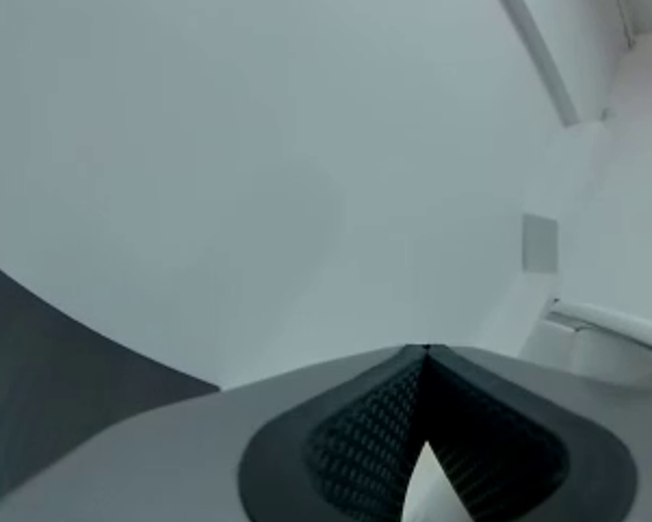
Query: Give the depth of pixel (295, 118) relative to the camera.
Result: 0.63 meters.
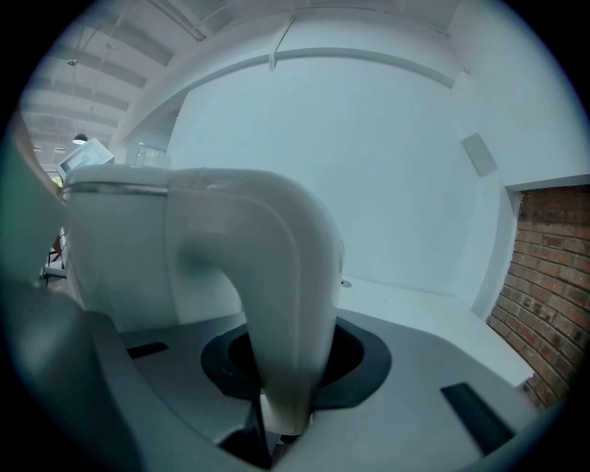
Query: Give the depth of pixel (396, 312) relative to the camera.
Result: 0.40 meters.
